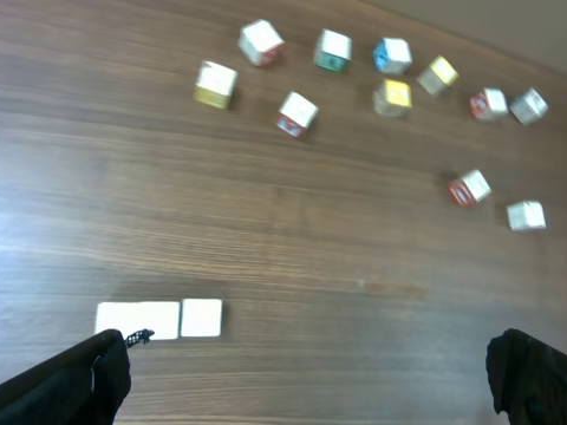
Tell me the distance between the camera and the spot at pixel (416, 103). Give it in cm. 48.5
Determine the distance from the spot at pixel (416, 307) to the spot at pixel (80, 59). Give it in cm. 42.7
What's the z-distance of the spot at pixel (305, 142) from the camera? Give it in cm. 42.8
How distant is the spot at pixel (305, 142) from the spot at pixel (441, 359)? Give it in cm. 28.5
